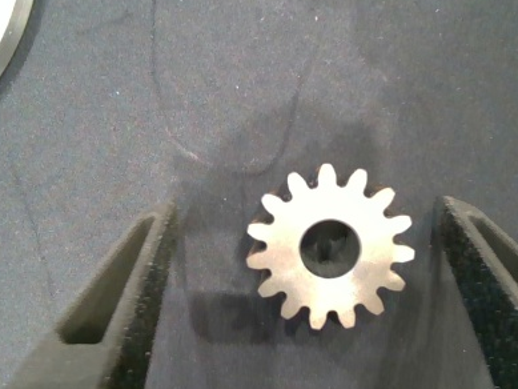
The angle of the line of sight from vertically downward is 6 degrees.
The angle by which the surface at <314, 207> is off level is 3 degrees.
